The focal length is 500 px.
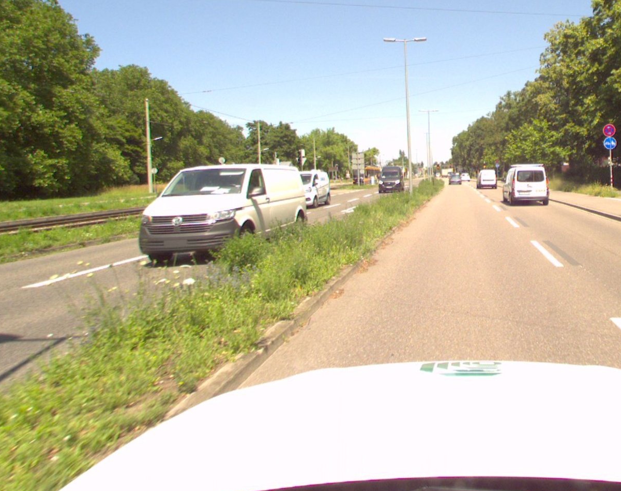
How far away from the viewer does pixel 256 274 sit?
657cm

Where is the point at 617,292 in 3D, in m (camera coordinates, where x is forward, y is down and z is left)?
(5.52, 0.64, -3.71)

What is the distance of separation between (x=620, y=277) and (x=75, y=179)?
207 ft

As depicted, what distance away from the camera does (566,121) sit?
3979 cm

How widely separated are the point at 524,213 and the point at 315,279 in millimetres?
12199

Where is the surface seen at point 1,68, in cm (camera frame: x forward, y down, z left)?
(5363, -1636, 2680)

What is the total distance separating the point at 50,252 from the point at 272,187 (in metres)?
6.42

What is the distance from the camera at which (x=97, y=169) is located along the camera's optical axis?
220ft

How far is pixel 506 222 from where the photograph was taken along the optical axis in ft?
46.6

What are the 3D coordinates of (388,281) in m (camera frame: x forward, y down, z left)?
(7.13, 0.51, -1.12)

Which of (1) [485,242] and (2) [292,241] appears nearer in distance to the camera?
(2) [292,241]

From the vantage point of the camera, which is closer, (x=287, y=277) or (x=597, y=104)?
(x=287, y=277)

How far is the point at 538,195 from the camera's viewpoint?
19843 mm

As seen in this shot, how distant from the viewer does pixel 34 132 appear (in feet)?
189

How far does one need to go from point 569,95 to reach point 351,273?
41.4 m

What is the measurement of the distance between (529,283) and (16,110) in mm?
53100

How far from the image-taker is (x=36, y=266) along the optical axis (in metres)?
12.3

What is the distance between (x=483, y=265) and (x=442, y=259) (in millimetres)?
905

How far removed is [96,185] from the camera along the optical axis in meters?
66.5

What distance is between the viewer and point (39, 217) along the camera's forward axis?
2680 cm

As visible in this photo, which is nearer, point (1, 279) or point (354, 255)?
point (354, 255)

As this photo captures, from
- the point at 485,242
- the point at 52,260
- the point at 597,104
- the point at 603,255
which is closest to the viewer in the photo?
the point at 603,255

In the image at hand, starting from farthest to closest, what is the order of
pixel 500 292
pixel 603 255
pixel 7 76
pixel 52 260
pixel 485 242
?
1. pixel 7 76
2. pixel 52 260
3. pixel 485 242
4. pixel 603 255
5. pixel 500 292
